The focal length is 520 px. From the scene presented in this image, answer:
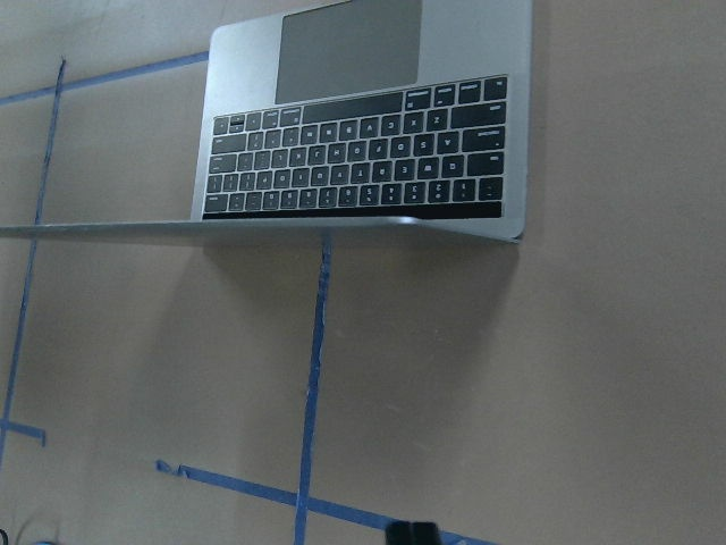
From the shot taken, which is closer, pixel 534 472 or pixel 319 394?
pixel 534 472

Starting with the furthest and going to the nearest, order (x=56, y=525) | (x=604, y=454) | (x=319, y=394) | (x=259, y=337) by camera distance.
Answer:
(x=56, y=525)
(x=259, y=337)
(x=319, y=394)
(x=604, y=454)

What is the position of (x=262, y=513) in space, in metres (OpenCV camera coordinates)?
(-0.082, 0.195, 0.422)

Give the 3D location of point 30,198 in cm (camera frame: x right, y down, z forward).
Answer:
(-40.2, -8.7, 62.9)

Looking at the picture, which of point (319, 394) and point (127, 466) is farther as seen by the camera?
point (127, 466)

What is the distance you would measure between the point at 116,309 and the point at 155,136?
0.597 ft

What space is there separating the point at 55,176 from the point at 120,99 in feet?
0.41

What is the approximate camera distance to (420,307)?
0.39m

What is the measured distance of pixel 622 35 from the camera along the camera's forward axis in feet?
1.15

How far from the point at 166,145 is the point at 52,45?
27.1 cm

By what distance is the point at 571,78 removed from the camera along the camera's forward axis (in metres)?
0.36

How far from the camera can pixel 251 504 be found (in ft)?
1.40

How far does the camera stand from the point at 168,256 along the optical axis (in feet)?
1.68

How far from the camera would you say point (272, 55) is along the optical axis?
18.79 inches

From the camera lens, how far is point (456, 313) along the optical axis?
1.230ft

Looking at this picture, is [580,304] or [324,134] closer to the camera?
[580,304]

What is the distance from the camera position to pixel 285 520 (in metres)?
0.41

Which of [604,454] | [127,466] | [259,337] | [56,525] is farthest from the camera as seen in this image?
[56,525]

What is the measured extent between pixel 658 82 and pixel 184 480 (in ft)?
1.58

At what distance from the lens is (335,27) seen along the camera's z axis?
0.45m

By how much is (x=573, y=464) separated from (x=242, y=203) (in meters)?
0.33

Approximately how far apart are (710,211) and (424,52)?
22.9cm

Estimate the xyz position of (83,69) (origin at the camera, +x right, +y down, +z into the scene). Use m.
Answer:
(-0.332, -0.237, 0.618)
